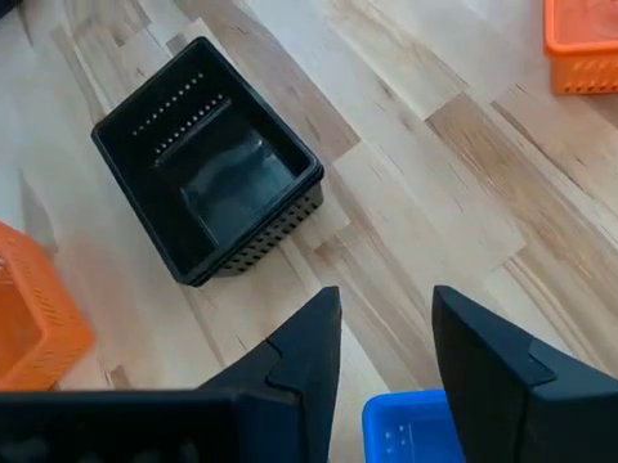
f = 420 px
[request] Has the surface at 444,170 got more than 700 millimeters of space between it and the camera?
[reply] Nope
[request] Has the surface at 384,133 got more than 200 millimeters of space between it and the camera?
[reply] Yep
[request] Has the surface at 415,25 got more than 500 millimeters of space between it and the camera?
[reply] Nope
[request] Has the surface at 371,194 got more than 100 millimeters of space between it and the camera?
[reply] Yep
